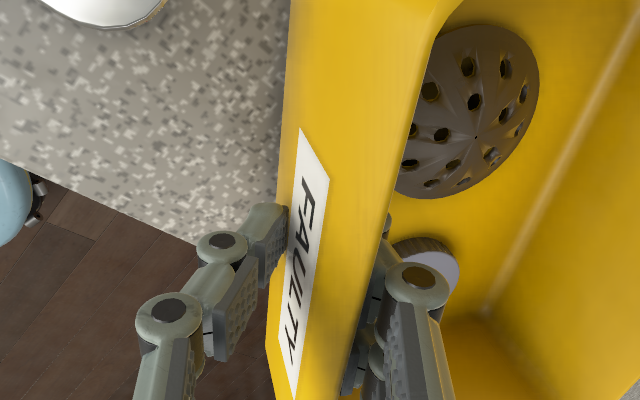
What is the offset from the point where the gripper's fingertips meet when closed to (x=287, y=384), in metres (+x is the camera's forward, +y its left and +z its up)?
(0.021, 0.003, -0.063)

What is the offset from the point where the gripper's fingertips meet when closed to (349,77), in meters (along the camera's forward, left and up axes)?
(-0.061, -0.016, 0.038)

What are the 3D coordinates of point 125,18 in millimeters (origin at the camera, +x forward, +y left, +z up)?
(113, 54, 51)

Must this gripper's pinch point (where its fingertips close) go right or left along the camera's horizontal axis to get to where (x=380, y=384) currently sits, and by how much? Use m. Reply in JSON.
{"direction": "right", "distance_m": 0.025}

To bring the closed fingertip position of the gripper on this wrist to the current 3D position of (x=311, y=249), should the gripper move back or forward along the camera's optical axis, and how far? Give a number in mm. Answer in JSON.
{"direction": "back", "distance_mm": 27}

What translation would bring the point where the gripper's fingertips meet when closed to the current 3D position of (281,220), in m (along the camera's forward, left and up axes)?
(-0.007, 0.003, 0.006)

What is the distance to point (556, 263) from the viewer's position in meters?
0.213

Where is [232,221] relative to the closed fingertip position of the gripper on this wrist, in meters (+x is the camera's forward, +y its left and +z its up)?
(0.040, 0.030, 0.003)

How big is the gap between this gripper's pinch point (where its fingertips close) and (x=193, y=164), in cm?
5.3

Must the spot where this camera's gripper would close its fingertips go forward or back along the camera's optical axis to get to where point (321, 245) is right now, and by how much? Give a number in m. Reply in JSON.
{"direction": "back", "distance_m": 0.035}

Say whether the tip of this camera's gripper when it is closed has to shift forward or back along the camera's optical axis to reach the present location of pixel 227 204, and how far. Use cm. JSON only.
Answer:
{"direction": "forward", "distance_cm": 3.4}

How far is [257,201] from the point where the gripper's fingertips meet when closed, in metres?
0.043

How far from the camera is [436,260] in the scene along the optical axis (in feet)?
0.664

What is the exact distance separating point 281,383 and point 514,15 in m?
0.177

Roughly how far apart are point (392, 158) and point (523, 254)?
199 mm

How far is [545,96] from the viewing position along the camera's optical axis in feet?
0.585

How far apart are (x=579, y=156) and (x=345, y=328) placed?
0.165 m

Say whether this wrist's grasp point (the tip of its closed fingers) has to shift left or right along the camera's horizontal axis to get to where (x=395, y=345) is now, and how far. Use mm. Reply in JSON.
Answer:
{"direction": "right", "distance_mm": 25}

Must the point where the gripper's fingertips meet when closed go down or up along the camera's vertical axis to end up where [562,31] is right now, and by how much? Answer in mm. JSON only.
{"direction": "up", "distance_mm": 80}

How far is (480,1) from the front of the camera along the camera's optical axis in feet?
0.474
